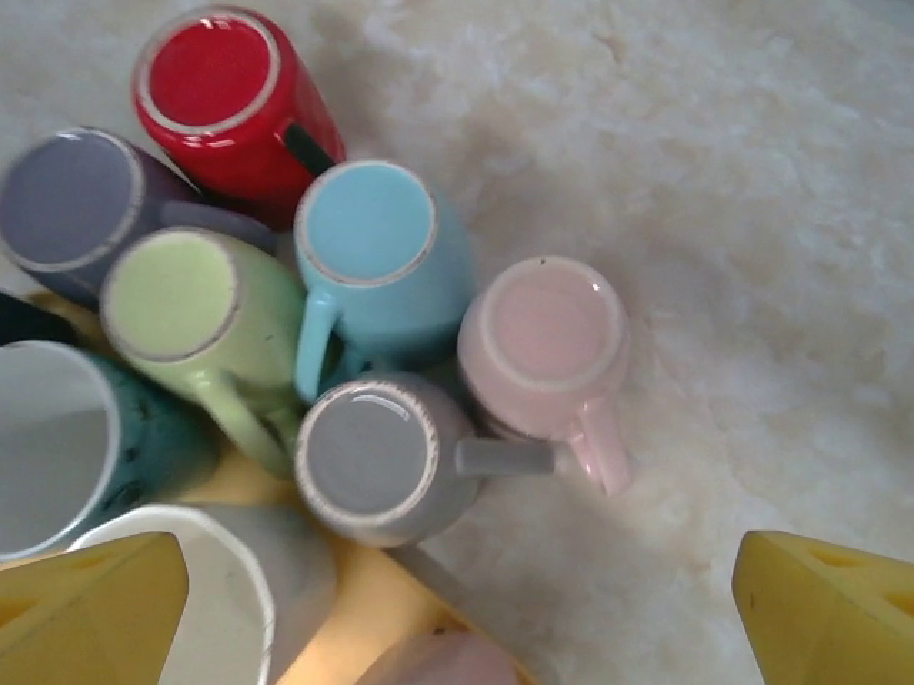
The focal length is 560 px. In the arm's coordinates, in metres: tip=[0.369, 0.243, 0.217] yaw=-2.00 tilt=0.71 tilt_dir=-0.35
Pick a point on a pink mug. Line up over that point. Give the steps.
Pink mug: at (544, 334)
Spot straight below the gripper: (485, 518)
Offset right in the picture ≈ 0.025 m
Offset up in the picture ≈ 0.069 m
Picture right, in the arm's axes = (cos(yaw), sin(yaw)) = (cos(-2.00), sin(-2.00)) = (-0.416, -0.909)
Picture up, in the arm's axes = (-sin(yaw), cos(yaw)) = (0.909, -0.416)
Move = offset right × picture right + offset up × picture up = 0.025 × (-0.416, -0.909) + 0.069 × (0.909, -0.416) = (0.052, -0.051) m
Goal = tip + move = (0.369, 0.243) + (0.052, -0.051) = (0.421, 0.192) m
Length of the move = √(0.052² + (-0.051)²) = 0.073 m
Lined up already (within 0.02 m)? 0.073 ≥ 0.02, so no
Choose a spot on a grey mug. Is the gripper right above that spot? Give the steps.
Grey mug: at (83, 193)
Spot straight below the gripper: (485, 518)
Offset right in the picture ≈ -0.178 m
Offset up in the picture ≈ 0.145 m
Picture right, in the arm's axes = (cos(yaw), sin(yaw)) = (cos(-2.00), sin(-2.00)) = (-0.416, -0.909)
Picture up, in the arm's axes = (-sin(yaw), cos(yaw)) = (0.909, -0.416)
Move = offset right × picture right + offset up × picture up = -0.178 × (-0.416, -0.909) + 0.145 × (0.909, -0.416) = (0.206, 0.101) m
Goal = tip + move = (0.369, 0.243) + (0.206, 0.101) = (0.575, 0.344) m
Length of the move = √(0.206² + 0.101²) = 0.229 m
Lined up (within 0.02 m)? 0.229 ≥ 0.02, so no
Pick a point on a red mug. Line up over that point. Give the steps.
Red mug: at (226, 96)
Spot straight below the gripper: (485, 518)
Offset right in the picture ≈ -0.116 m
Offset up in the picture ≈ 0.192 m
Picture right, in the arm's axes = (cos(yaw), sin(yaw)) = (cos(-2.00), sin(-2.00)) = (-0.416, -0.909)
Picture up, in the arm's axes = (-sin(yaw), cos(yaw)) = (0.909, -0.416)
Move = offset right × picture right + offset up × picture up = -0.116 × (-0.416, -0.909) + 0.192 × (0.909, -0.416) = (0.223, 0.026) m
Goal = tip + move = (0.369, 0.243) + (0.223, 0.026) = (0.592, 0.269) m
Length of the move = √(0.223² + 0.026²) = 0.225 m
Lined up already (within 0.02 m)? 0.225 ≥ 0.02, so no
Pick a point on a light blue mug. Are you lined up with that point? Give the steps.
Light blue mug: at (382, 243)
Spot straight below the gripper: (485, 518)
Offset right in the picture ≈ -0.037 m
Offset up in the picture ≈ 0.106 m
Picture right, in the arm's axes = (cos(yaw), sin(yaw)) = (cos(-2.00), sin(-2.00)) = (-0.416, -0.909)
Picture up, in the arm's axes = (-sin(yaw), cos(yaw)) = (0.909, -0.416)
Move = offset right × picture right + offset up × picture up = -0.037 × (-0.416, -0.909) + 0.106 × (0.909, -0.416) = (0.112, -0.010) m
Goal = tip + move = (0.369, 0.243) + (0.112, -0.010) = (0.481, 0.233) m
Length of the move = √(0.112² + (-0.010)²) = 0.112 m
Lined up (within 0.02 m)? 0.112 ≥ 0.02, so no
